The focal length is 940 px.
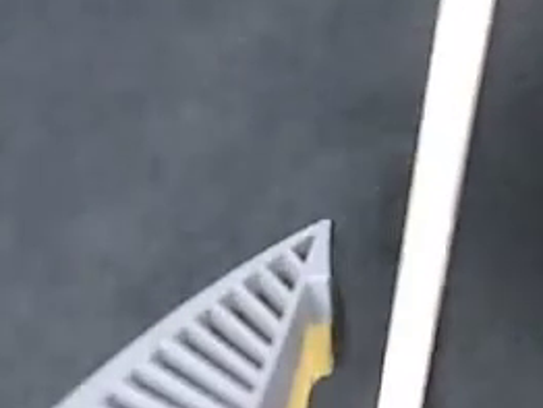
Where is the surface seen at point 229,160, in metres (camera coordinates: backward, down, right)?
(-0.134, -0.006, -0.006)

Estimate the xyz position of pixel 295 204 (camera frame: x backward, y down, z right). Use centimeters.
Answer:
(-13.4, 0.0, 0.3)

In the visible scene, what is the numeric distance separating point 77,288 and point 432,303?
0.052 m

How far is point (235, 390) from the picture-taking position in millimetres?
103

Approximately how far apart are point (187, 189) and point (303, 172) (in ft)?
0.056

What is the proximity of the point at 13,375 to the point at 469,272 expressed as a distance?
0.071 metres

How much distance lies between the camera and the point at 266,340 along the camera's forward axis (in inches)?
4.50

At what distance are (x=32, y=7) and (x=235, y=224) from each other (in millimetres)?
41

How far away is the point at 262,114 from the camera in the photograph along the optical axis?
0.430ft

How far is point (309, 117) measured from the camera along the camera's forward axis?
0.425 ft

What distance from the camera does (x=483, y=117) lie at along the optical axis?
124 mm

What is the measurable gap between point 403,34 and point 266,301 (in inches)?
1.54

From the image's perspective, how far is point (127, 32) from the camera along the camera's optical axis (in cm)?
13.2

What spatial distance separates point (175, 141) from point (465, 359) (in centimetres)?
5.2

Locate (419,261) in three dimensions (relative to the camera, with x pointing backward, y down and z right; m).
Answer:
(-0.133, 0.008, 0.021)

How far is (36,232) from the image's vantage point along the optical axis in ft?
0.474

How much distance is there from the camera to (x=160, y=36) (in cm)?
13.1

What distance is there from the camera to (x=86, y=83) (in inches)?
5.34
